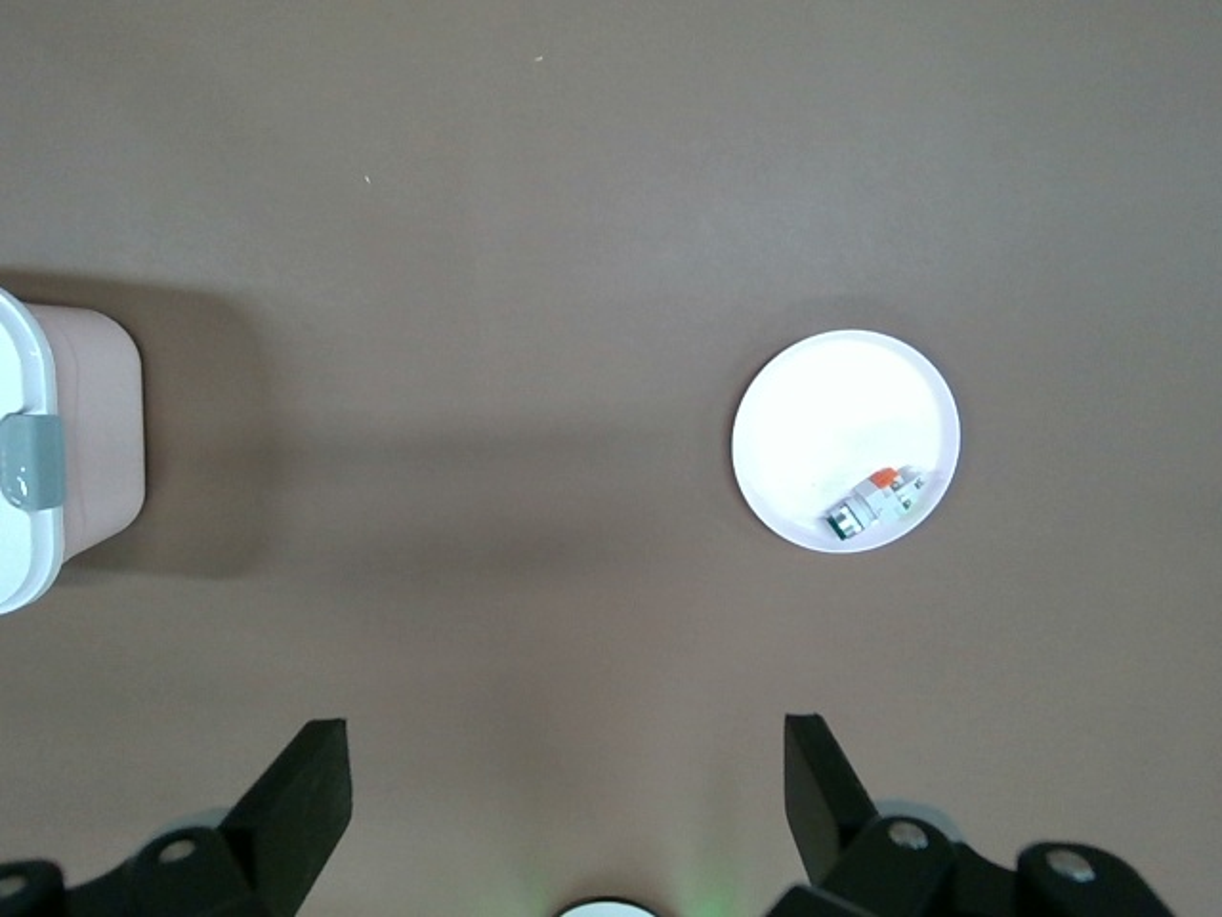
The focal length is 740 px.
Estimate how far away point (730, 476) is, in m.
0.630
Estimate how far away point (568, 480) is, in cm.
63.8
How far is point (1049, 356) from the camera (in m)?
0.599
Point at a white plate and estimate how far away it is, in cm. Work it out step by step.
Position in the image: (846, 405)
Opposite edges: (732, 441), (959, 441)
Apparent size = 959 − 732 = 227 px
Actual size ≈ 18.5 cm
Distance = focal length × actual size / apparent size = 740 × 18.5 / 227 = 60.3 cm
